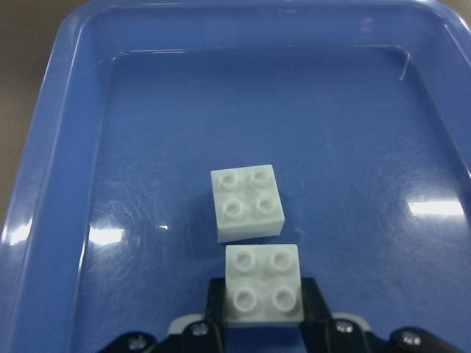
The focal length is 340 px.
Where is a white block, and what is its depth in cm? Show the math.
Pixel: (247, 202)
Edges: (244, 167), (252, 238)
Size in the image = √((252 − 244)² + (238 − 167)²) = 71 px
Real size ≈ 3.6 cm
Distance from the camera = focal length × real size / size in the image = 340 × 3.6 / 71 = 17.2 cm
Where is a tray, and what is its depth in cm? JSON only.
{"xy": [341, 93], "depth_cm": 23.1}
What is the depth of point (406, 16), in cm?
24.3
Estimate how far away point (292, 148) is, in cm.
20.7
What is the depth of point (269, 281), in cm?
14.4
